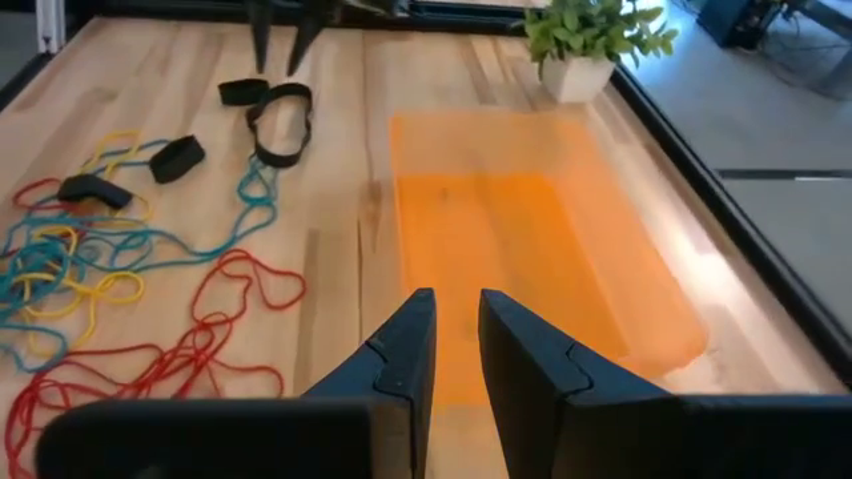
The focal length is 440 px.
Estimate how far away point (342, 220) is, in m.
0.390
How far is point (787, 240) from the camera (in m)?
1.733
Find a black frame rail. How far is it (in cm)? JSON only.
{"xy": [830, 337], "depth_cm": 33.6}
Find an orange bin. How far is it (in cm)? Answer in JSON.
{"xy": [519, 221], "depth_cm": 40.8}
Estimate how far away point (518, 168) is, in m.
0.454
